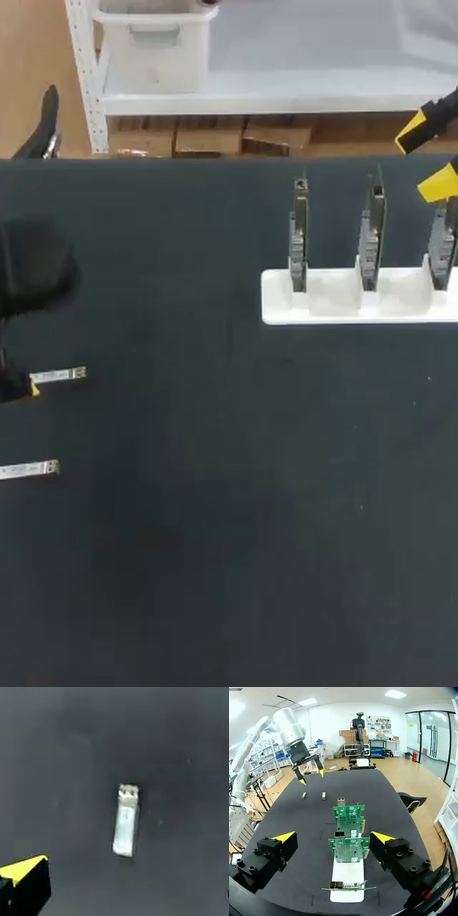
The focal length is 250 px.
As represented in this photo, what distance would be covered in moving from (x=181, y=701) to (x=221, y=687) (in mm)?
38

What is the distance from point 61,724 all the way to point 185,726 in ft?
0.39

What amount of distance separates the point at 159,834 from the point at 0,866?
17.7 cm

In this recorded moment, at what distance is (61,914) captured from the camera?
223mm

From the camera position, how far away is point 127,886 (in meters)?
0.20

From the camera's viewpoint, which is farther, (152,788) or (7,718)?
(7,718)

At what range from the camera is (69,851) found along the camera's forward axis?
0.22m

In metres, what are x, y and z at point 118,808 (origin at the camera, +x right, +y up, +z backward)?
(0.003, -0.006, -0.206)

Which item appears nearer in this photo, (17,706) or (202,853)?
(202,853)

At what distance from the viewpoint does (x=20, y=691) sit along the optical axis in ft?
0.82

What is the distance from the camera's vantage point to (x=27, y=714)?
245 mm

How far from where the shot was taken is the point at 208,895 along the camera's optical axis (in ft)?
0.59

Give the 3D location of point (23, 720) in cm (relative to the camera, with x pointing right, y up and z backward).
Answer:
(-10.0, 8.4, -24.7)

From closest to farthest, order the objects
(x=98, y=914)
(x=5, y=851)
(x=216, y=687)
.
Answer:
(x=216, y=687), (x=98, y=914), (x=5, y=851)

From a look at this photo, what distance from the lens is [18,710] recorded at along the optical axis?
0.822 ft

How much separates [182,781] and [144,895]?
3.88 inches

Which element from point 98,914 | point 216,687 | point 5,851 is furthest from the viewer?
point 5,851

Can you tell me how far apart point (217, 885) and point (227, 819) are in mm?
54

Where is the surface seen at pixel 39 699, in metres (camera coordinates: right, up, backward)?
(-0.081, 0.105, -0.241)

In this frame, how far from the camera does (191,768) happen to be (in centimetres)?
18.7

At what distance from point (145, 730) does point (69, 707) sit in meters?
0.08

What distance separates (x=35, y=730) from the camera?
24.0cm

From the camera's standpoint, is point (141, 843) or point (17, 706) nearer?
point (141, 843)
